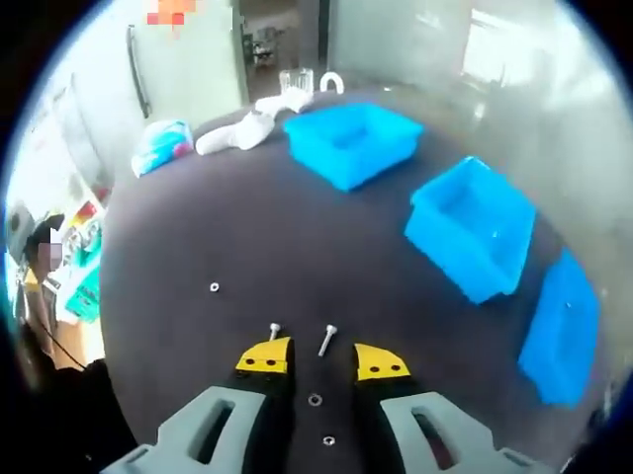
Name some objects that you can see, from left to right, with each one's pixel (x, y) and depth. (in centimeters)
- clear glass cup: [302, 78]; 39.0 cm
- metal nut: [315, 400]; 12.0 cm
- blue plastic bin: [347, 145]; 30.1 cm
- blue plastic bin: [468, 219]; 22.0 cm

